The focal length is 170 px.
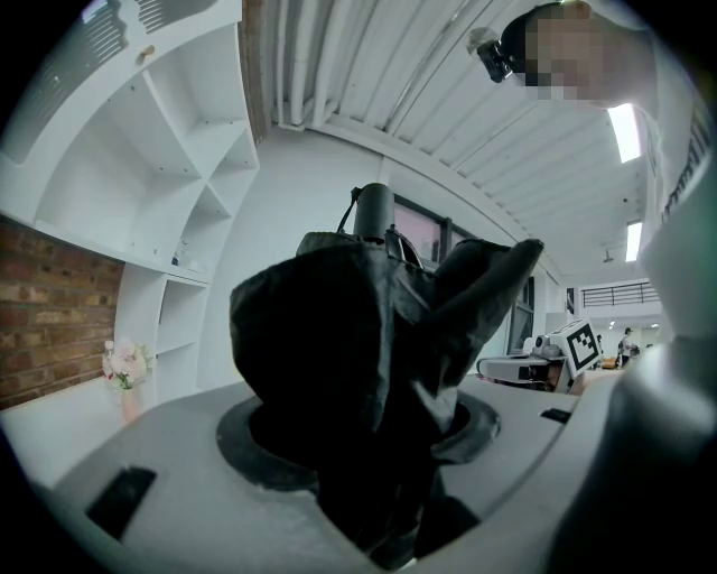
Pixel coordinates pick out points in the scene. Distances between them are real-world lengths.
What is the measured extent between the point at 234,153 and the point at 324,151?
0.849m

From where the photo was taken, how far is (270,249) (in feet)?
3.290

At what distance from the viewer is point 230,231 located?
929 millimetres

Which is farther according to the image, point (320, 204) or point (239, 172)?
point (320, 204)

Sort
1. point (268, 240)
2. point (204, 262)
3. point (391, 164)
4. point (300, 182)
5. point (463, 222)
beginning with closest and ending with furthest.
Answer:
point (204, 262), point (268, 240), point (300, 182), point (391, 164), point (463, 222)

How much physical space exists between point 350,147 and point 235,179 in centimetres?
109.8

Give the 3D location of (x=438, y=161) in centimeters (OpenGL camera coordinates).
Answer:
(85.1, 132.2, -146.9)

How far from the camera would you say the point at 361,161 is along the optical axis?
1.300m

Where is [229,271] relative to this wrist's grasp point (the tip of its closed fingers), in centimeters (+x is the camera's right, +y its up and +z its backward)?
(-81.5, 14.3, -79.8)

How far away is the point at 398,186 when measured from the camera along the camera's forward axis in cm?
161.8

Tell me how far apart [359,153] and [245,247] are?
1252 millimetres

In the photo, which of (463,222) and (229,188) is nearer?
(229,188)

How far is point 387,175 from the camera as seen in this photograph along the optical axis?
4.452ft

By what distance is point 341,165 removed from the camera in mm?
1233

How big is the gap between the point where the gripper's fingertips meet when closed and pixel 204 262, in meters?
0.850

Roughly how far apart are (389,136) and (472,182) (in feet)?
3.609

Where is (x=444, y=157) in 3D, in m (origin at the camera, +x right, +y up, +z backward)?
(0.896, 1.348, -1.412)

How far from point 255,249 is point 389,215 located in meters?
1.103

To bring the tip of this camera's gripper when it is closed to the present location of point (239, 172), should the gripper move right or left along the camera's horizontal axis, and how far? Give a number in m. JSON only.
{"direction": "left", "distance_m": 0.624}

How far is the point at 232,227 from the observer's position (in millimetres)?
936

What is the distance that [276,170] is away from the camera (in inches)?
41.79

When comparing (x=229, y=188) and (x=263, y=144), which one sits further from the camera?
(x=263, y=144)

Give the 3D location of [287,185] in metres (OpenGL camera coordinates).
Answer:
(-0.518, 0.734, -1.078)

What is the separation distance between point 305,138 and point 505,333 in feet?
12.125

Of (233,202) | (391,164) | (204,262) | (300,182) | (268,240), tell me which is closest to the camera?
(204,262)

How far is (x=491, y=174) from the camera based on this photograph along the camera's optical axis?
4.546 feet
